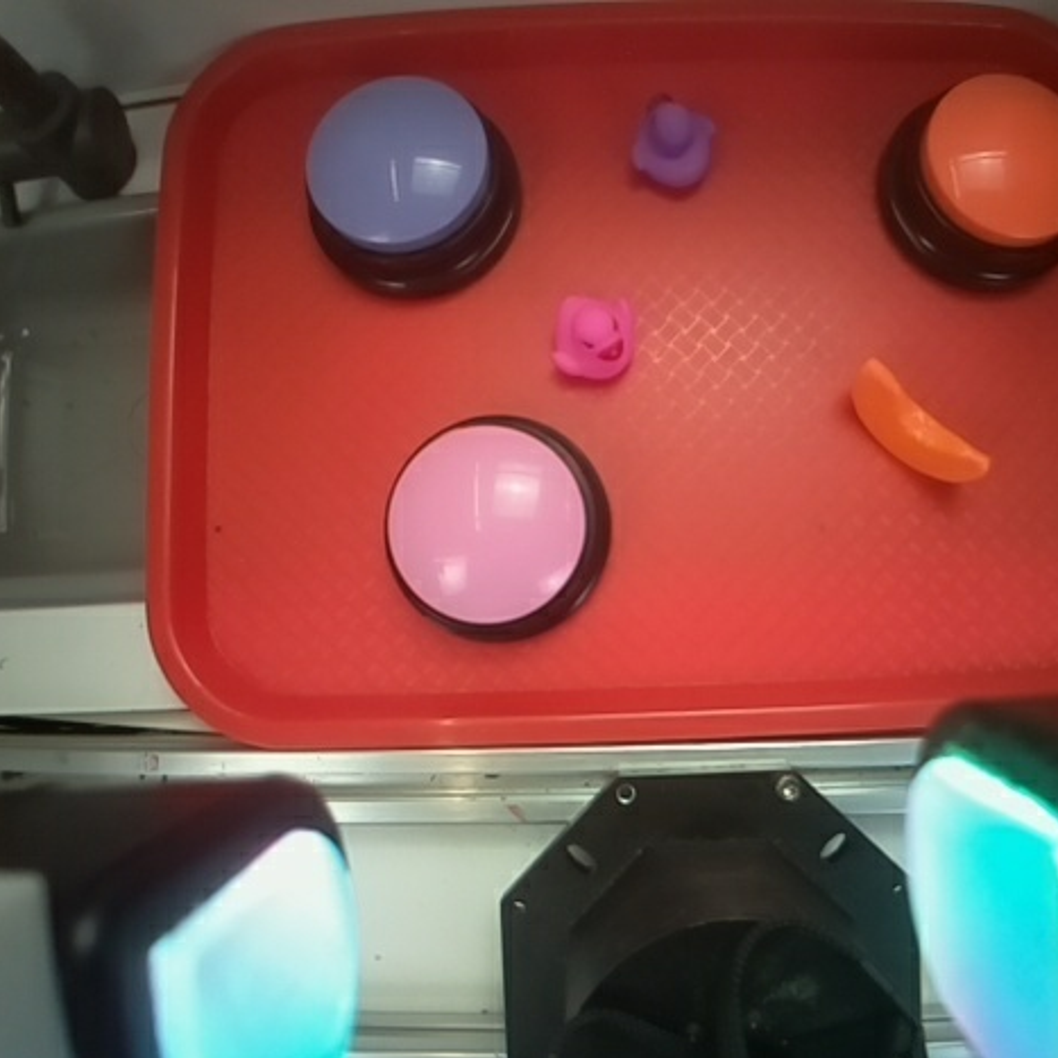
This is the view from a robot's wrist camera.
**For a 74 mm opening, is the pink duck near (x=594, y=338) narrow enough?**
Yes.

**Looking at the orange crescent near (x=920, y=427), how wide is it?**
About 22 mm.

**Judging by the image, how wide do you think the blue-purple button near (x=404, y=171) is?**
About 73 mm.

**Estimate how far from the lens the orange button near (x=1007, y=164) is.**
About 281 mm.

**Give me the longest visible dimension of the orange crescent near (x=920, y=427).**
About 59 mm.

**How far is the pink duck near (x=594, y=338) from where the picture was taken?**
About 286 mm.

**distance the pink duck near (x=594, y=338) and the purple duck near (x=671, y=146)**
About 91 mm.

